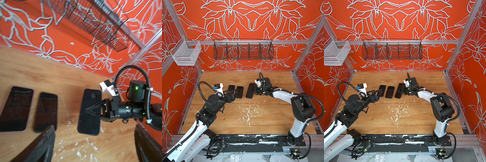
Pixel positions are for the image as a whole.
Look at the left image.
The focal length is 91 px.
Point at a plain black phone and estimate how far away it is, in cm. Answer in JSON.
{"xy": [46, 110], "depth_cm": 34.5}
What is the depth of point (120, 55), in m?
0.801
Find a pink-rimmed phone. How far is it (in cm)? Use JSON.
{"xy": [15, 109], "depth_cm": 28.9}
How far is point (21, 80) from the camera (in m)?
0.370
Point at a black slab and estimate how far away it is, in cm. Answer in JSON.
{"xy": [88, 126], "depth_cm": 29.7}
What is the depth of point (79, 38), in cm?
56.6
